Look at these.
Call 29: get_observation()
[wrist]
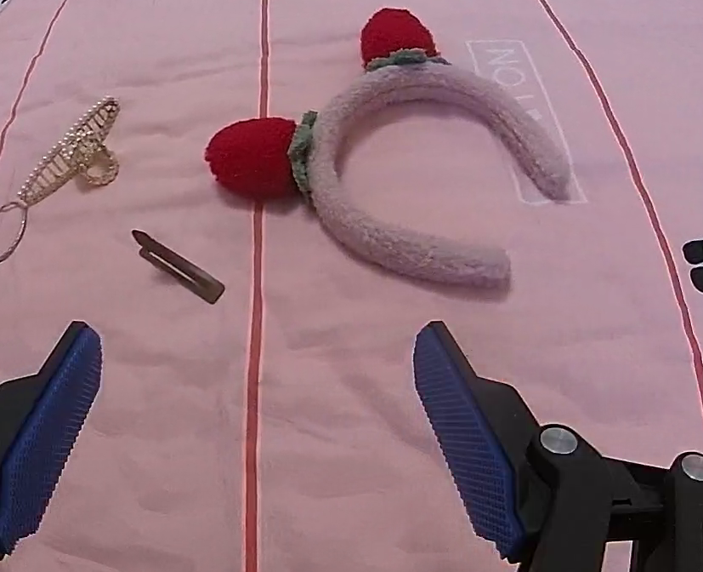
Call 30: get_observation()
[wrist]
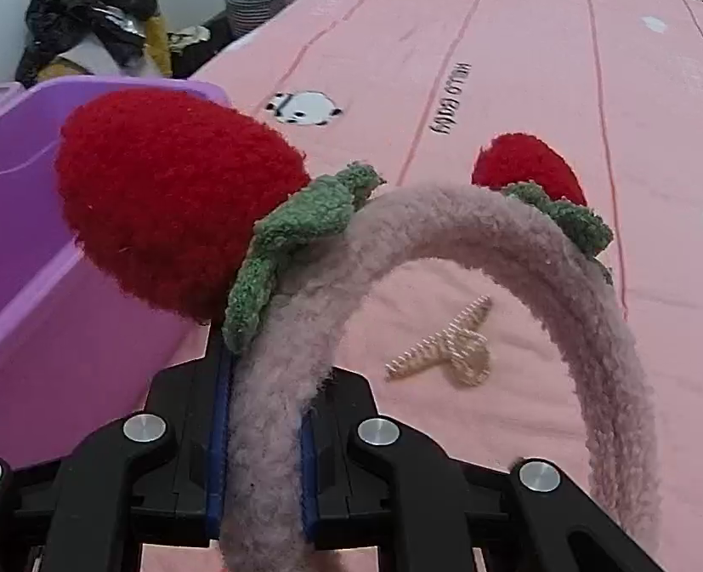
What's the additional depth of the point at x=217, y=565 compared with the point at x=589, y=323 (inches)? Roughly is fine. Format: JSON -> {"estimate_in": 8}
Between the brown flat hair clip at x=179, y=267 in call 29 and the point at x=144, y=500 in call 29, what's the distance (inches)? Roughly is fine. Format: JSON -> {"estimate_in": 6}
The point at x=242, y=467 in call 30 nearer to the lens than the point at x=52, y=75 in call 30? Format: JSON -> {"estimate": true}
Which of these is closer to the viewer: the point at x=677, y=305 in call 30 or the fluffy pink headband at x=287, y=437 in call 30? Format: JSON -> {"estimate": "fluffy pink headband at x=287, y=437 in call 30"}
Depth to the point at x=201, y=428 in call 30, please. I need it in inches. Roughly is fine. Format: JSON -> {"estimate_in": 3}
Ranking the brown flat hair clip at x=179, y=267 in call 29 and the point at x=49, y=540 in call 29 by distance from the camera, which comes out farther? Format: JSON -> {"estimate": "brown flat hair clip at x=179, y=267 in call 29"}
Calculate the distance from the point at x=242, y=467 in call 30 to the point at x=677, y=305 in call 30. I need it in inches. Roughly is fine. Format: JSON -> {"estimate_in": 19}
